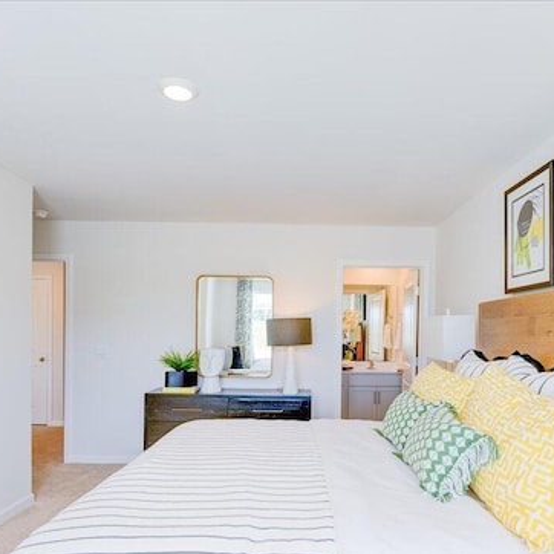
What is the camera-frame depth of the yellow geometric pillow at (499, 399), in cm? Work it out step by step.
Opposite edges: (509, 373), (471, 427)
Actual size across the view ≈ 24.5 cm
Size in pixels = √((509 − 471)² + (427 − 373)²) = 66 px
Focal length ≈ 450 px
Depth = focal length × actual size / size in pixels = 450 × 24.5 / 66 = 167.0 cm
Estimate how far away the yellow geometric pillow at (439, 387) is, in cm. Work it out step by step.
Opposite edges: (415, 376), (468, 397)
Actual size across the view ≈ 27.4 cm
Size in pixels = √((468 − 415)² + (397 − 376)²) = 57 px
Depth = focal length × actual size / size in pixels = 450 × 27.4 / 57 = 216.3 cm
